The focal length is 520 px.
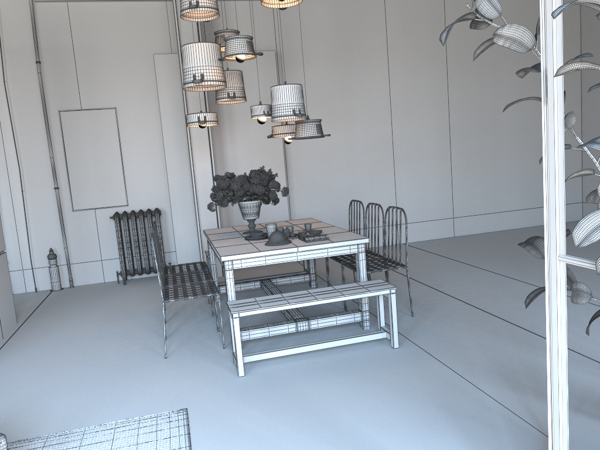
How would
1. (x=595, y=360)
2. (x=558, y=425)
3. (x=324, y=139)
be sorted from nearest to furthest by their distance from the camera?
1. (x=558, y=425)
2. (x=595, y=360)
3. (x=324, y=139)

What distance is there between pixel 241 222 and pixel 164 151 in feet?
4.77

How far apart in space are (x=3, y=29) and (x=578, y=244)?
24.1 ft

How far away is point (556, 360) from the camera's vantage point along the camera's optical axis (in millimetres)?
1652

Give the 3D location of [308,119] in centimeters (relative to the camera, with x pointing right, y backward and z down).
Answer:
(8, -480, -97)

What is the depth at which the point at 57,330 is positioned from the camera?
5130mm

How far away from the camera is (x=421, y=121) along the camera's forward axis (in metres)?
8.15

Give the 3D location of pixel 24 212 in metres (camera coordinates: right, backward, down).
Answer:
(-3.60, -6.80, -0.16)

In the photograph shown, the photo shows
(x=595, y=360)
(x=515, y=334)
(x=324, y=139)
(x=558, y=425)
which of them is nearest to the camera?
(x=558, y=425)

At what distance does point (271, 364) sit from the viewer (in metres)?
3.85

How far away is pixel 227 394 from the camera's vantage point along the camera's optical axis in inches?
134

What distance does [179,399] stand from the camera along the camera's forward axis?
339 cm

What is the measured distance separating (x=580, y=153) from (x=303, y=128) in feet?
20.8

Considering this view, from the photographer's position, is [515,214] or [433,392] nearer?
[433,392]

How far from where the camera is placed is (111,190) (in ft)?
23.2

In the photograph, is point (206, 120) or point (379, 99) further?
point (379, 99)

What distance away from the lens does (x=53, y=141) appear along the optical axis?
22.5 feet

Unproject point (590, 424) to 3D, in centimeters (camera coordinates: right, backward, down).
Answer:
(152, -272, 104)

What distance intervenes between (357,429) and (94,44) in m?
6.12

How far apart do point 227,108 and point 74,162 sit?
7.13 feet

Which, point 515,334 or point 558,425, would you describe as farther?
point 515,334

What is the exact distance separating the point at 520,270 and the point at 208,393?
4074mm

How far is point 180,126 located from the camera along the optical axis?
23.2ft
